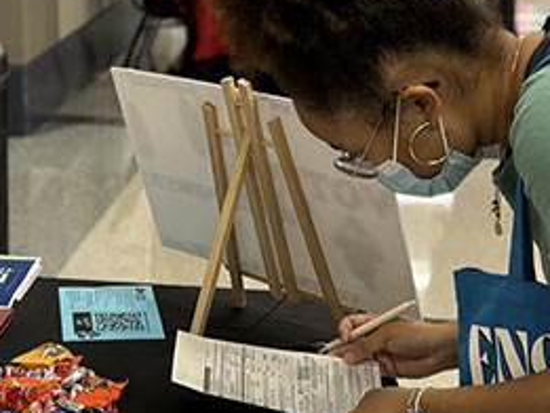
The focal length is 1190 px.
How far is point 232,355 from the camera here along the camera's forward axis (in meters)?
1.68

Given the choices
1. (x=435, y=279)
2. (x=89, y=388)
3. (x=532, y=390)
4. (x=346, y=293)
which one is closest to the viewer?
(x=532, y=390)

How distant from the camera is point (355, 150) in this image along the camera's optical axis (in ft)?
4.52

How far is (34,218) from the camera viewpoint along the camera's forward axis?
456cm

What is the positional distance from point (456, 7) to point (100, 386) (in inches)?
26.3

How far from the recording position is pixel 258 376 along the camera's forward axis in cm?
161

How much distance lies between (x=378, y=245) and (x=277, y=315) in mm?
236

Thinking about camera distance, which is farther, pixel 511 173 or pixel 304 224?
pixel 304 224

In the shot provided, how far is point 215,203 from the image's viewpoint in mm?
1940

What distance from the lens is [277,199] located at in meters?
1.85

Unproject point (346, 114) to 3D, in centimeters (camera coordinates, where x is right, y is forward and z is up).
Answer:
(8, 133, 10)

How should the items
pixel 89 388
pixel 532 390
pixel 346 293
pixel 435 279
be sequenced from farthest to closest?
1. pixel 435 279
2. pixel 346 293
3. pixel 89 388
4. pixel 532 390

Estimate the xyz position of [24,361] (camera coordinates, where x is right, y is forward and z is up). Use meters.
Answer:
(-0.35, 1.63, -0.22)

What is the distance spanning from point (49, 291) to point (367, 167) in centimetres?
75

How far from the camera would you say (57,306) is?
1.88m

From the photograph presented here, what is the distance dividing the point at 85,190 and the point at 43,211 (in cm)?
33

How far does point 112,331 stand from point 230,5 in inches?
26.4

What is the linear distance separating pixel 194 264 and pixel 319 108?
116 inches

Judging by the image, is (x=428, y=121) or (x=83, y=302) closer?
(x=428, y=121)

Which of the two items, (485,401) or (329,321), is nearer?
(485,401)

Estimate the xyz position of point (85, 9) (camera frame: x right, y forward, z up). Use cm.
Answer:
(-109, 683, 115)

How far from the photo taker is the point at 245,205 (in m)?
1.92

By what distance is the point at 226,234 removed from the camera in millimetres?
1800
